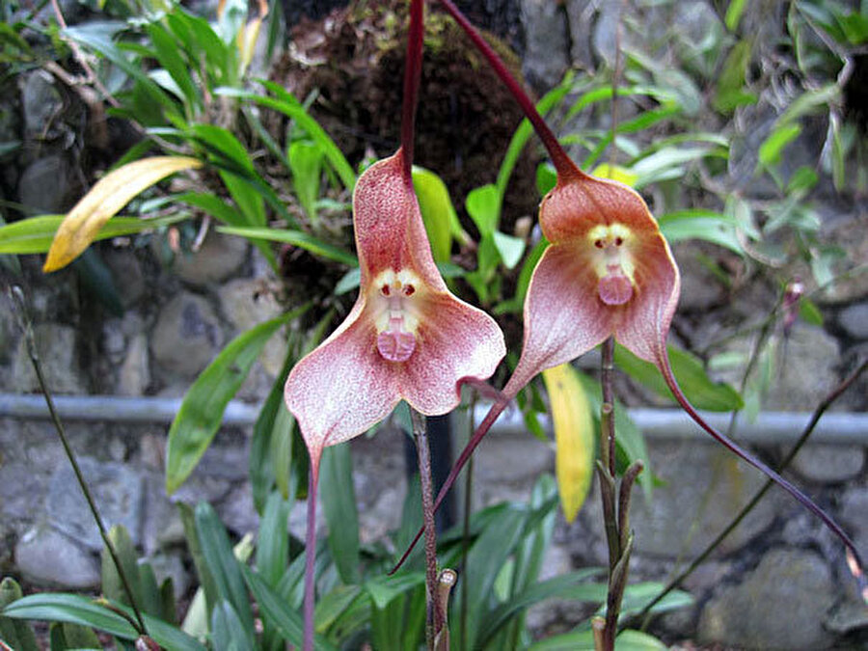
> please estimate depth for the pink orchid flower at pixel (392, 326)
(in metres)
0.162 m
